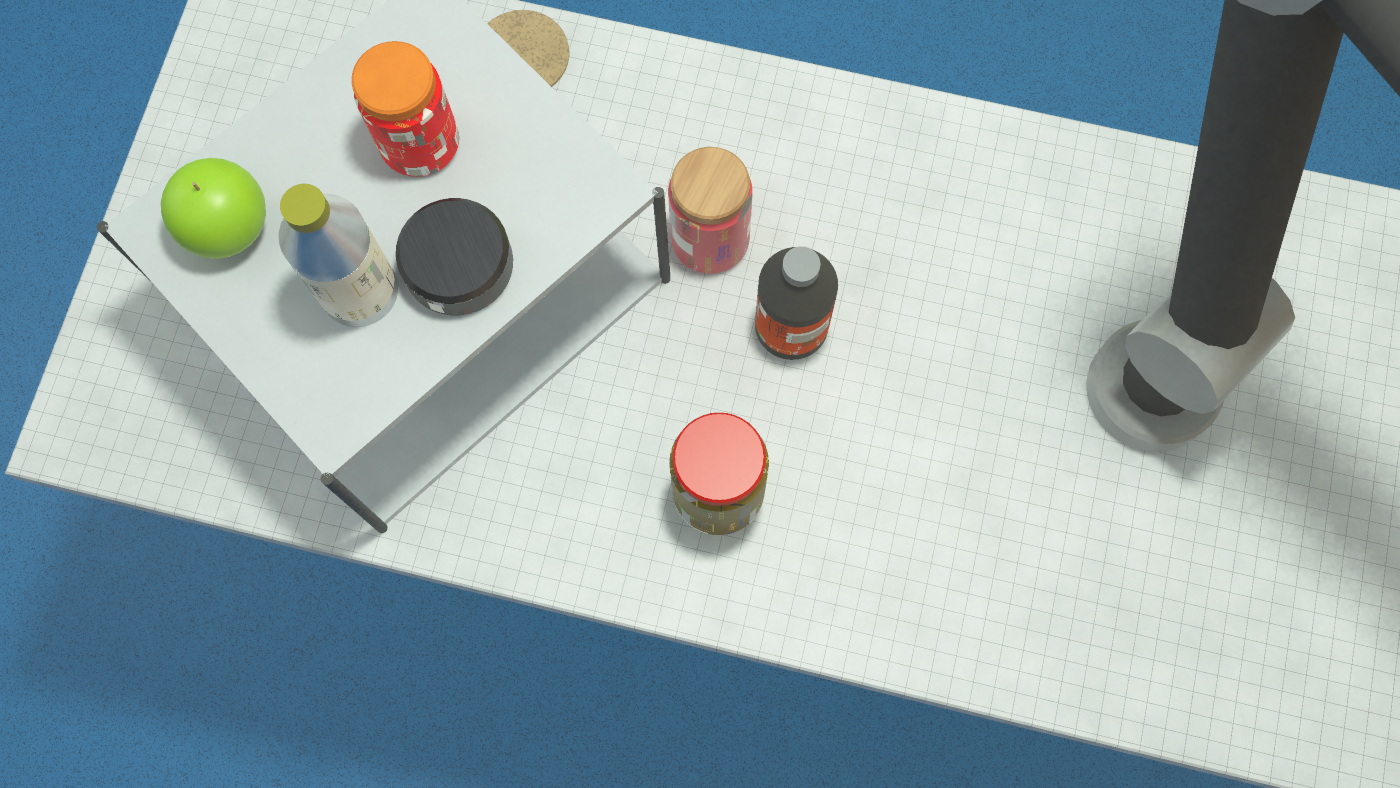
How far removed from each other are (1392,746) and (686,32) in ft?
4.947

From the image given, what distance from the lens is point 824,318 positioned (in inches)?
48.28

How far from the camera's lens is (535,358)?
4.260 ft

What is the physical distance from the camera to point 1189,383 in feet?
3.679

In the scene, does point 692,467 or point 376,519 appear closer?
point 692,467

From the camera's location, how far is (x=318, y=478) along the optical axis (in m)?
1.280

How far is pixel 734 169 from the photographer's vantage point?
1222mm

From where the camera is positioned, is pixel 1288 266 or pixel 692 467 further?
pixel 1288 266

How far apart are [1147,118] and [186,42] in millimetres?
1456

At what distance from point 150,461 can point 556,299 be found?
15.04 inches

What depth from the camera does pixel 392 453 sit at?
127.5 centimetres

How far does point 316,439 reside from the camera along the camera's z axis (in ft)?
3.586

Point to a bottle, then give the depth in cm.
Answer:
(336, 256), 100.2 cm

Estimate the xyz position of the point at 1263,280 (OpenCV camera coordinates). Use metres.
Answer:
(0.392, -0.079, 1.021)

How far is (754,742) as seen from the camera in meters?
1.996

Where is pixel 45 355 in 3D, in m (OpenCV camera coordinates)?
(-0.963, -0.057, 2.158)

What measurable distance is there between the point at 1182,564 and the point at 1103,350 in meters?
0.195

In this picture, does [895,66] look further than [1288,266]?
Yes
